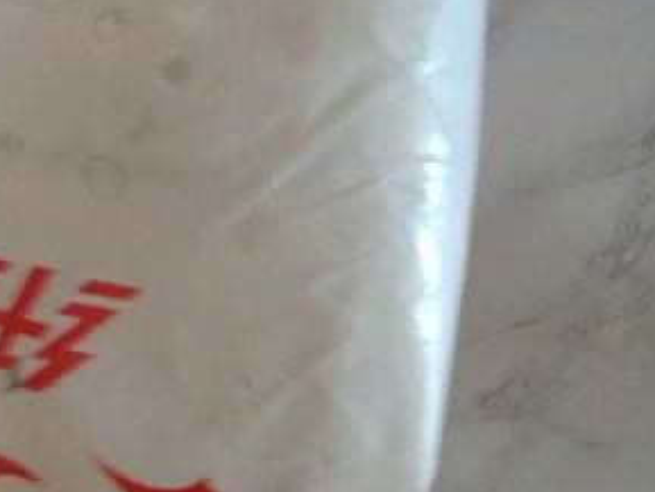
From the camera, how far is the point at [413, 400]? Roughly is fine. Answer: 3 in
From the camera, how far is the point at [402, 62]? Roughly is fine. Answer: 3 in
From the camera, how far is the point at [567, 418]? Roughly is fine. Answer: 11 in
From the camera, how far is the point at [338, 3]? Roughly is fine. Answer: 3 in
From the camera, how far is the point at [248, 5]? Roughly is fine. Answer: 3 in
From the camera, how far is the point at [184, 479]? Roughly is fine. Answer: 3 in
